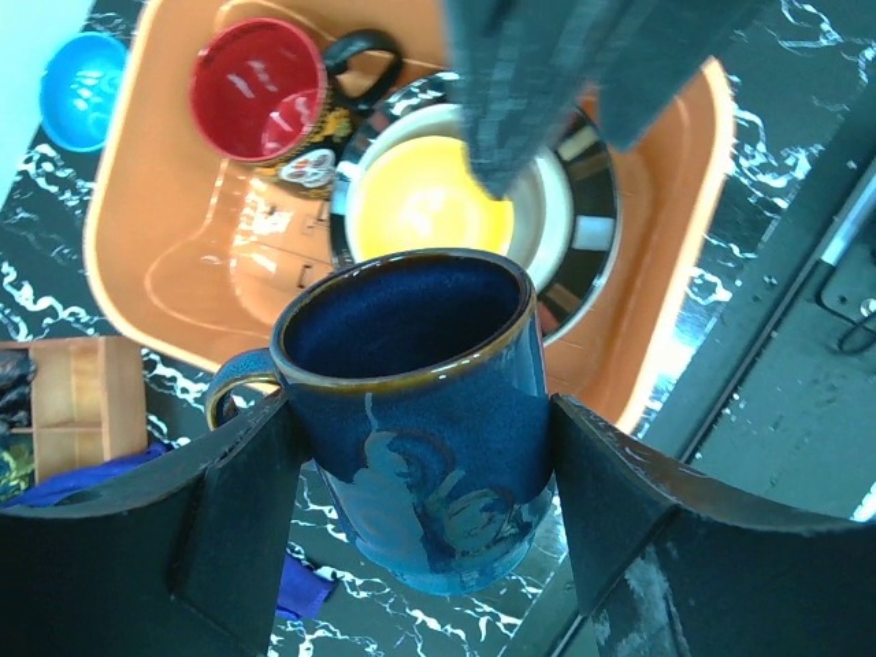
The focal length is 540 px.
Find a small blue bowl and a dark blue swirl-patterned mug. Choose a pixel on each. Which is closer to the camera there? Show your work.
Small blue bowl: pixel (84, 74), depth ~ 54.0 cm
Dark blue swirl-patterned mug: pixel (418, 379), depth ~ 10.1 cm
Compare the depths: 10.1 < 54.0
Closer: dark blue swirl-patterned mug
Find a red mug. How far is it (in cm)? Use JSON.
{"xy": [271, 108], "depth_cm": 45.2}
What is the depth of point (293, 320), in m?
0.134
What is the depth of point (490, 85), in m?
0.121
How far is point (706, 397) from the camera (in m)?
0.440
